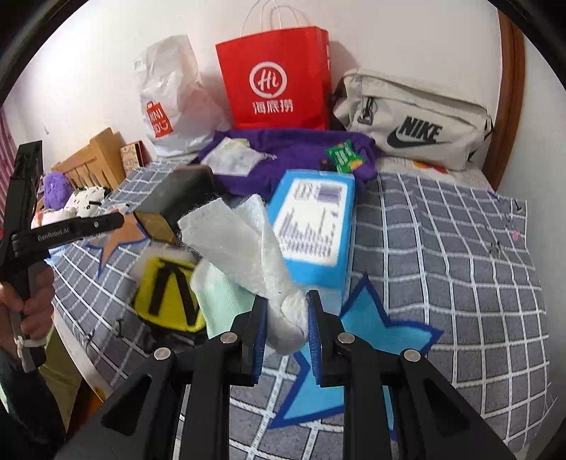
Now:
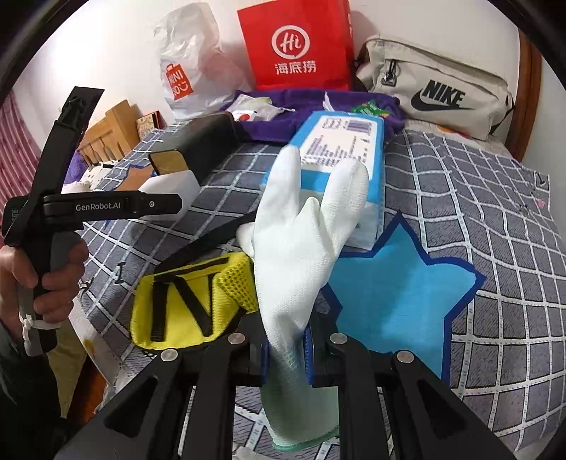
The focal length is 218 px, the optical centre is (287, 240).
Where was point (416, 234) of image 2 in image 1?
[379, 297]
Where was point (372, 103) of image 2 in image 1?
[348, 145]
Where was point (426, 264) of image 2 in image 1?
[386, 326]
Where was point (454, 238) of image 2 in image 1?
[414, 299]
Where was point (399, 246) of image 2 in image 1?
[362, 311]
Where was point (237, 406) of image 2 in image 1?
[233, 441]
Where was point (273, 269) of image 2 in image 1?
hidden
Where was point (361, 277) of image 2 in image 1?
hidden
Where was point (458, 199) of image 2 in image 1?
[424, 257]
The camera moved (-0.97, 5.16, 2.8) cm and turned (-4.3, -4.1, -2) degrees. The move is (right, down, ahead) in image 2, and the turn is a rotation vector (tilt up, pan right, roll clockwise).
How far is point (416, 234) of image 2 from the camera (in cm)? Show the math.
Same point in image 1: (379, 297)
Lens distortion: too large to triangulate
Estimated depth ≈ 17.3 cm
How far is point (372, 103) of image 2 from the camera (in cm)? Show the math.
Same point in image 1: (348, 145)
Lens distortion: too large to triangulate
Estimated depth ≈ 33.1 cm
